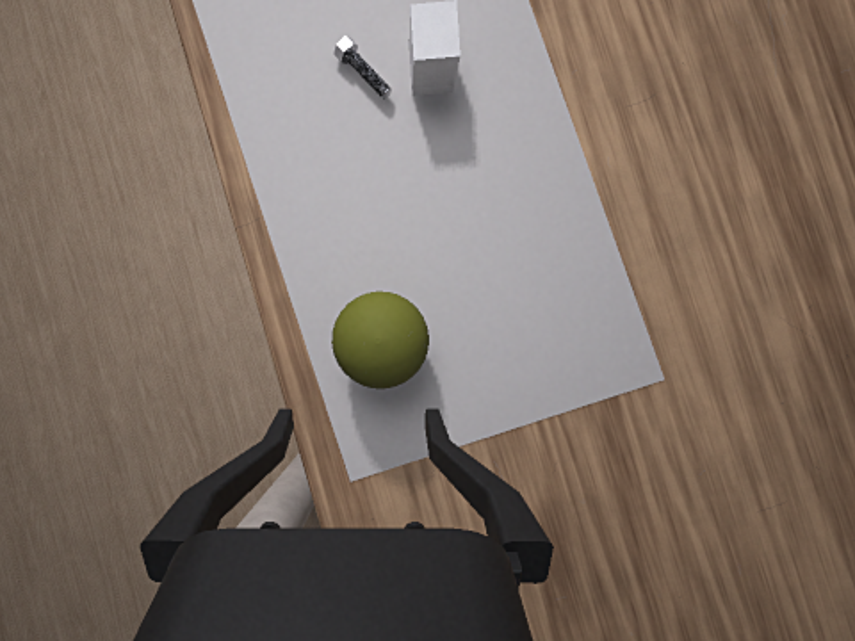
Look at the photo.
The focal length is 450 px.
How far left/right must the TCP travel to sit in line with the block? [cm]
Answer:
Right by 4.2 centimetres
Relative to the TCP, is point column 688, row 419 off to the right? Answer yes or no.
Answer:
Yes
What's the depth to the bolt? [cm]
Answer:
~33.9 centimetres
